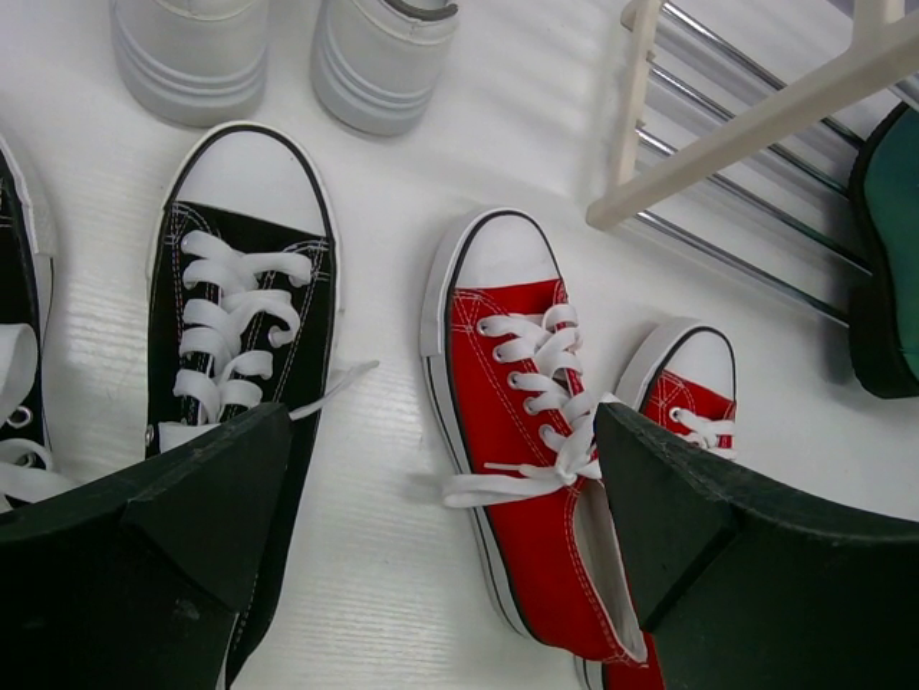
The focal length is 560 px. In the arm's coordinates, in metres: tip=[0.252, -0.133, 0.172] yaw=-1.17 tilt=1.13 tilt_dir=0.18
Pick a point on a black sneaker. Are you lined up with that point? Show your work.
Black sneaker: pixel (244, 269)
Where the gripper would land if lowered straight down: (320, 438)
Offset right in the picture ≈ -0.045 m
Offset up in the picture ≈ 0.068 m
Picture right, in the arm's axes = (cos(yaw), sin(yaw)) = (cos(-1.17), sin(-1.17)) = (0.390, -0.921)
Picture up, in the arm's axes = (-sin(yaw), cos(yaw)) = (0.921, 0.390)
Move = offset right * picture right + offset up * picture up = -0.045 * (0.390, -0.921) + 0.068 * (0.921, 0.390) = (0.045, 0.068) m
New position = tip + move = (0.252, -0.133) + (0.045, 0.068) = (0.297, -0.065) m
Distance to move = sqrt(0.045^2 + 0.068^2) = 0.082 m
Lined up (within 0.02 m)? 0.082 >= 0.02, so no
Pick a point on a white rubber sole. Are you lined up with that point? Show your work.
White rubber sole: pixel (448, 255)
Where the gripper would land if lowered straight down: (320, 438)
Offset right in the picture ≈ 0.059 m
Offset up in the picture ≈ 0.098 m
Picture right, in the arm's axes = (cos(yaw), sin(yaw)) = (cos(-1.17), sin(-1.17)) = (0.390, -0.921)
Picture up, in the arm's axes = (-sin(yaw), cos(yaw)) = (0.921, 0.390)
Move = offset right * picture right + offset up * picture up = 0.059 * (0.390, -0.921) + 0.098 * (0.921, 0.390) = (0.113, -0.016) m
New position = tip + move = (0.252, -0.133) + (0.113, -0.016) = (0.365, -0.149) m
Distance to move = sqrt(0.113^2 + (-0.016)^2) = 0.114 m
Lined up (within 0.02 m)? 0.114 >= 0.02, so no
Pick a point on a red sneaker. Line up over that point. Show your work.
Red sneaker: pixel (514, 408)
Where the gripper would land if lowered straight down: (320, 438)
Offset right in the picture ≈ 0.091 m
Offset up in the picture ≈ 0.014 m
Picture right, in the arm's axes = (cos(yaw), sin(yaw)) = (cos(-1.17), sin(-1.17)) = (0.390, -0.921)
Picture up, in the arm's axes = (-sin(yaw), cos(yaw)) = (0.921, 0.390)
Move = offset right * picture right + offset up * picture up = 0.091 * (0.390, -0.921) + 0.014 * (0.921, 0.390) = (0.048, -0.078) m
New position = tip + move = (0.252, -0.133) + (0.048, -0.078) = (0.300, -0.211) m
Distance to move = sqrt(0.048^2 + (-0.078)^2) = 0.092 m
Lined up before the move (within 0.02 m)? 0.092 >= 0.02, so no
